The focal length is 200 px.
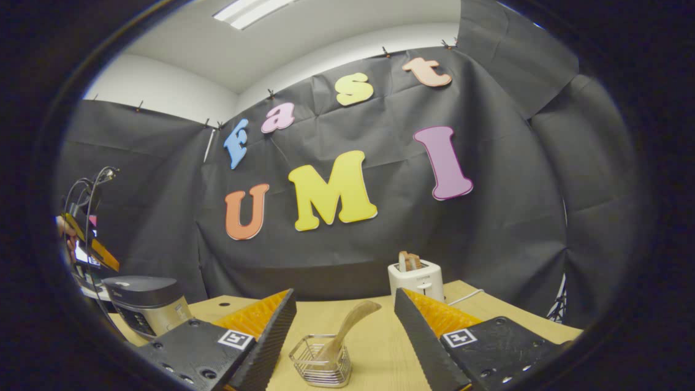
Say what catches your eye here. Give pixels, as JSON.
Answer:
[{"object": "wire chopstick holder", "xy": [314, 366]}]

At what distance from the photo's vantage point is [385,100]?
2.710ft

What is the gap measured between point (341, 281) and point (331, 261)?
95mm

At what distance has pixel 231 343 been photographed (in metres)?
0.052

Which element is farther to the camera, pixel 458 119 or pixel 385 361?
pixel 458 119

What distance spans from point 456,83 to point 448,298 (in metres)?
1.009

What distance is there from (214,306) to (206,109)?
2.609 meters

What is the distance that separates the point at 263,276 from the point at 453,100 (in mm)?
1233

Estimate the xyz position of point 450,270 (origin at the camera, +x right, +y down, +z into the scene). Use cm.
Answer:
(38.6, 30.0, 62.3)

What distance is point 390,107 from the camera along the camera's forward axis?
0.803 meters

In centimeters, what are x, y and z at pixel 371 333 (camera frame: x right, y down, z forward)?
(6.6, 39.8, 40.1)

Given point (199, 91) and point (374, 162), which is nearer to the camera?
point (374, 162)

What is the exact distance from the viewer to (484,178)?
0.600 meters

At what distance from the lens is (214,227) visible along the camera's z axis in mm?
977

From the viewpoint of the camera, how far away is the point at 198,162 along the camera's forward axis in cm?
118.4

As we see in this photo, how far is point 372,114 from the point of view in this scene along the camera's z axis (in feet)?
2.723

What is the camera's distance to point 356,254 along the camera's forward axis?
2.275 ft

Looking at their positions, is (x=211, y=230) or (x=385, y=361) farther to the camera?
(x=211, y=230)
